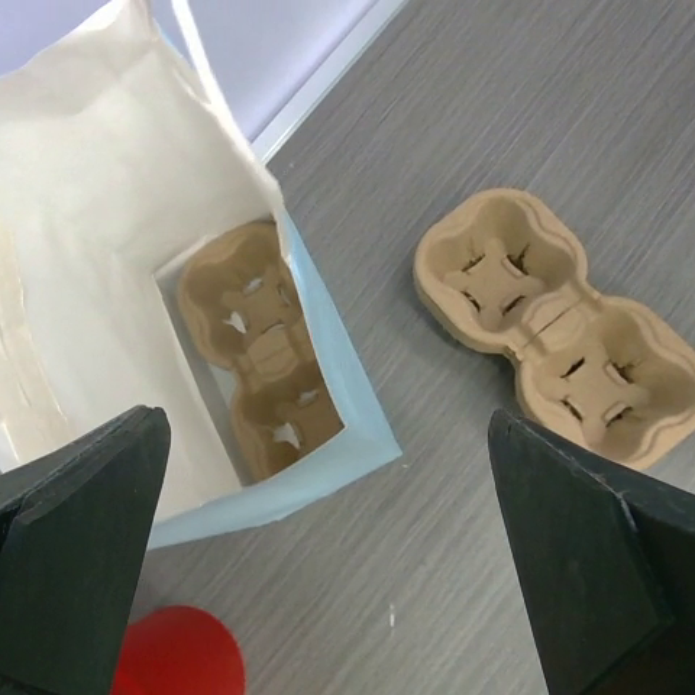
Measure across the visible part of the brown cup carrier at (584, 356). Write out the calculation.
Physical span ≈ 21.2 cm
Edge pixels: (443, 220), (675, 445)
Span in the image = sqrt((675 - 443)^2 + (445 - 220)^2) = 323 px
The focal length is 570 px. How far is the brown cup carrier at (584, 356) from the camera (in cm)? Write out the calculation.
Distance = focal length * physical span / span in the image = 570 * 21.2 / 323 = 37.4 cm
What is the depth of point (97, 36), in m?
0.249
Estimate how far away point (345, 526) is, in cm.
43.7
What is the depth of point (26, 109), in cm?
27.0
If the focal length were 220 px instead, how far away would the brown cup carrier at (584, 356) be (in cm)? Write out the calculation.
Distance = focal length * physical span / span in the image = 220 * 21.2 / 323 = 14.4 cm
